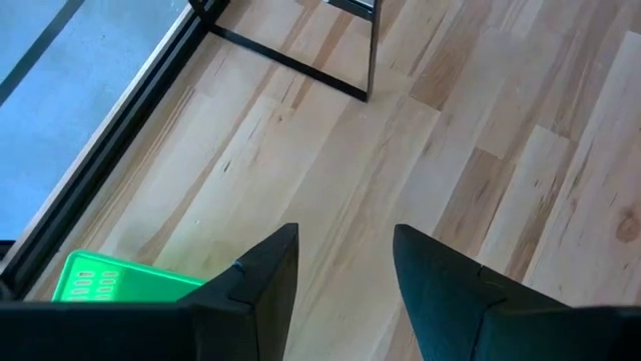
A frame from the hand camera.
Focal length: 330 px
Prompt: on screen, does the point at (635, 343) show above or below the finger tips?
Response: In the camera image, the point at (635, 343) is below the finger tips.

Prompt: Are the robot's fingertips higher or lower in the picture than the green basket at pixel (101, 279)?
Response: The robot's fingertips are higher in the picture.

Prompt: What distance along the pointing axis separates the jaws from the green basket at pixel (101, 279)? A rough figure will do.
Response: The green basket lies ahead of the gripper tips, along the gripper axis, by 6 in.

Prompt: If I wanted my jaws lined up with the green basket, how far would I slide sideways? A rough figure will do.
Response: Measured sideways from the fingers, the position of the green basket is 8 in left.

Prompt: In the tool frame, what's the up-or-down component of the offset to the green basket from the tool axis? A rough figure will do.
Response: Viewed through the wrist-mounted camera, the green basket is displaced vertically from the gripper's boresight by 5 in down.

